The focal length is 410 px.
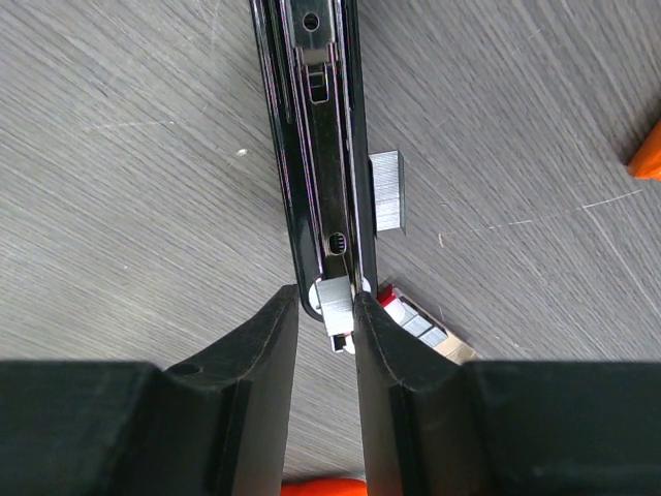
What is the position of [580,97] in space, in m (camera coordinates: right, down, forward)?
(0.097, -0.058, 0.156)

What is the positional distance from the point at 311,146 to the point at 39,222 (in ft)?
0.376

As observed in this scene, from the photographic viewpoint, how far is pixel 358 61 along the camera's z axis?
113 millimetres

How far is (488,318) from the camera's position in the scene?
0.221m

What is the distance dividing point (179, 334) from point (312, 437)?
0.403ft

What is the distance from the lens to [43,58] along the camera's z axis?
0.125m

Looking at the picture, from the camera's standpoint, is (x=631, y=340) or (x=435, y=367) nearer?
(x=435, y=367)

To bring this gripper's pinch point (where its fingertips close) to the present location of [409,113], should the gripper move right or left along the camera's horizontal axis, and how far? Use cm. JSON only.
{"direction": "right", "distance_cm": 3.2}

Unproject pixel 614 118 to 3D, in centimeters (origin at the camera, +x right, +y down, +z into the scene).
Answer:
(11.4, -5.2, 16.2)

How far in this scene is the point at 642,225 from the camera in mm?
197

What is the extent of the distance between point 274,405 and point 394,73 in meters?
0.115

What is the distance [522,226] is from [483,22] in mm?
92

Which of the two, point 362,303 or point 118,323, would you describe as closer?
point 362,303

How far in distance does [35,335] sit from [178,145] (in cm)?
12.0

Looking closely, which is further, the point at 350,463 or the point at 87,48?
the point at 350,463

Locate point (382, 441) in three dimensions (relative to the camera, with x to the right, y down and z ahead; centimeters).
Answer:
(0.9, 3.3, 6.8)

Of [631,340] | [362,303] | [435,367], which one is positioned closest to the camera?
[435,367]

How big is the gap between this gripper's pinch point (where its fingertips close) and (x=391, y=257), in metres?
0.051

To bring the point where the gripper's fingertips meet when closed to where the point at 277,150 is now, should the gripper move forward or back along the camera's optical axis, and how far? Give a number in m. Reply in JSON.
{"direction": "back", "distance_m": 0.024}

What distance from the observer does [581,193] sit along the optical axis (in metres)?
0.181

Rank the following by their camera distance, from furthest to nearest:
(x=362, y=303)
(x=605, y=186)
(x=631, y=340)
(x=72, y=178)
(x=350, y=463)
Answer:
(x=350, y=463)
(x=631, y=340)
(x=605, y=186)
(x=72, y=178)
(x=362, y=303)

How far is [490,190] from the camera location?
0.572ft

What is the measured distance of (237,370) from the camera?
0.243 feet

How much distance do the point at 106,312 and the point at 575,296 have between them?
0.239 m

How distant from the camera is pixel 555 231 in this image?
0.192m

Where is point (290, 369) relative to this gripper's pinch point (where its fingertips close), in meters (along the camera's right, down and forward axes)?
(-0.010, 0.019, -0.026)

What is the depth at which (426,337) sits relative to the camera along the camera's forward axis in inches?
8.30
